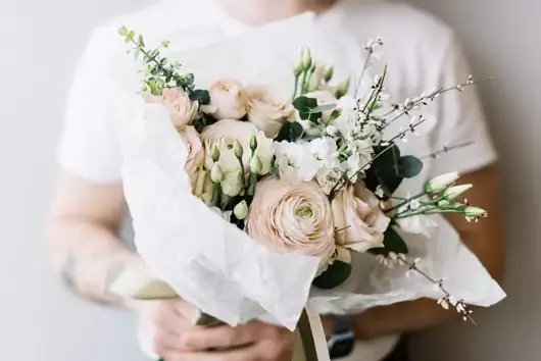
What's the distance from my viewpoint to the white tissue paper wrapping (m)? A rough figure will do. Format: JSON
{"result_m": 0.99}
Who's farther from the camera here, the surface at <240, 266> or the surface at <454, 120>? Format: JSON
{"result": "surface at <454, 120>"}
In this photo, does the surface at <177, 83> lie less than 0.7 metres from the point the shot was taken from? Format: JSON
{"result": false}
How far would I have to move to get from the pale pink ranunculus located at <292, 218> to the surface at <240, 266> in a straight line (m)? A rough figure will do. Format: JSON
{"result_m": 0.06}
